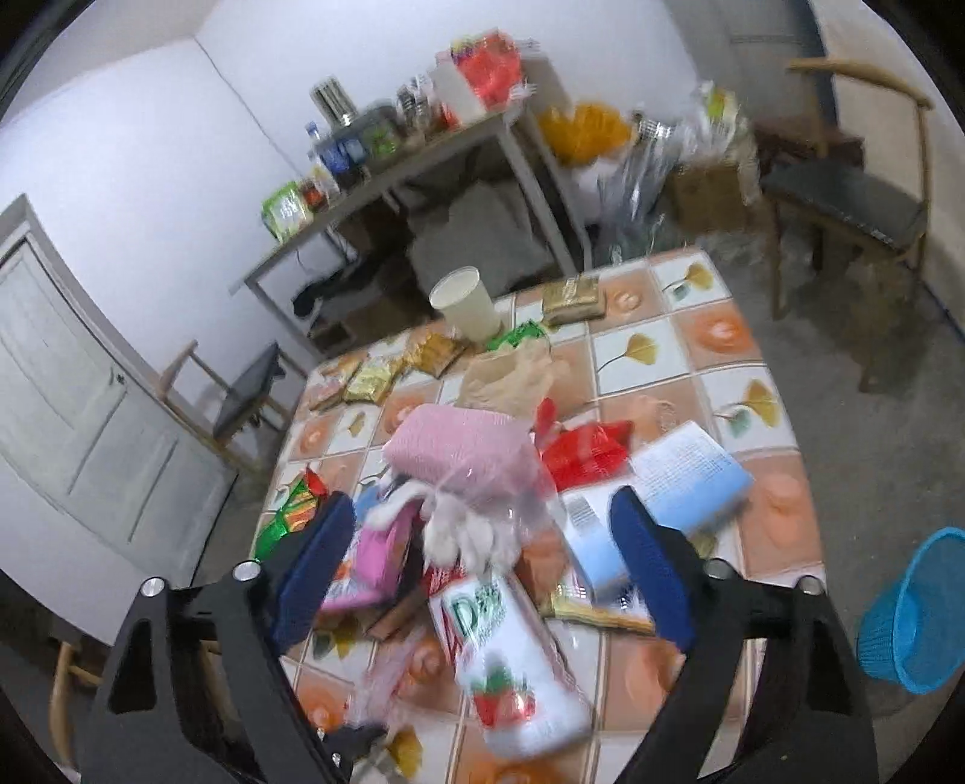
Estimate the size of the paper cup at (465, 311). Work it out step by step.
True size ≈ 10.5 cm
Edge pixels: (448, 274), (479, 342)
Size in pixels = √((479 - 448)² + (342 - 274)²) = 75 px
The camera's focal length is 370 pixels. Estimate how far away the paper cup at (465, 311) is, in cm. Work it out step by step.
Depth = focal length · true size / size in pixels = 370 · 10.5 / 75 = 51.8 cm
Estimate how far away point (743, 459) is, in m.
0.235
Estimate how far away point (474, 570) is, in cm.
21.5
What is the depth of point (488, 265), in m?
1.503
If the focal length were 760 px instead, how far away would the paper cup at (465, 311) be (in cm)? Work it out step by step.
Depth = focal length · true size / size in pixels = 760 · 10.5 / 75 = 106.4 cm
